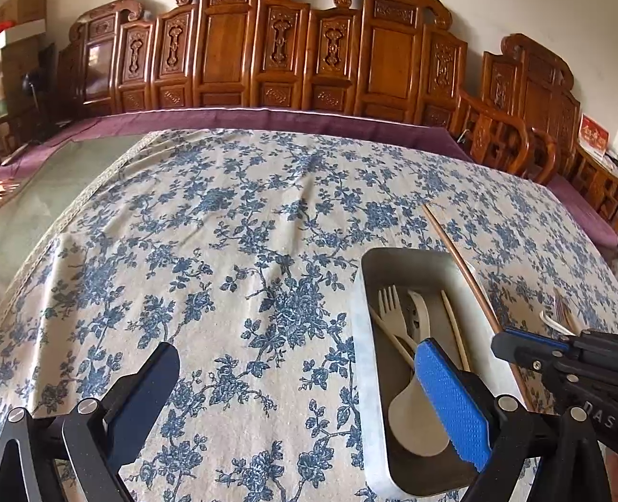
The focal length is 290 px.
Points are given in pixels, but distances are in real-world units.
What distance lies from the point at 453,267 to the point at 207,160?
42.5 cm

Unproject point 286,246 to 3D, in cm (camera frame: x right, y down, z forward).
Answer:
(-2.5, -0.5, 33.2)

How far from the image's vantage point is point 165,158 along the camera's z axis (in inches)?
18.97

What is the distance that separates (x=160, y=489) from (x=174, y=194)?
0.375m

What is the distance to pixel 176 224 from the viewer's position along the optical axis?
34.7 cm

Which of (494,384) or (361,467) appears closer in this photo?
(361,467)

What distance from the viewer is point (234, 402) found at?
0.654ft

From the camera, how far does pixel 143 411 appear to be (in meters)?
0.072

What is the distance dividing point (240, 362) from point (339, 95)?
3.823 feet

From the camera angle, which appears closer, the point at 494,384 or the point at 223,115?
the point at 494,384

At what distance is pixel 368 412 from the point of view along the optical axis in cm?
17.4

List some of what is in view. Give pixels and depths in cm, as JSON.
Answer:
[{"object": "broad pale spoon", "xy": [416, 418], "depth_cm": 18.3}, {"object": "flowered tablecloth", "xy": [213, 270], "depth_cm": 29.8}]

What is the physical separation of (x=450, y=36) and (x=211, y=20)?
1.039 metres

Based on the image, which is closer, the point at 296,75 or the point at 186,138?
the point at 186,138

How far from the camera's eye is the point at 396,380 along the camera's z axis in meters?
0.223

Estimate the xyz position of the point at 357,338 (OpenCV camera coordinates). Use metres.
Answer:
(0.040, 0.072, 0.234)

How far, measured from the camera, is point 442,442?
16.9 centimetres

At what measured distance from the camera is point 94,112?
1.104 metres
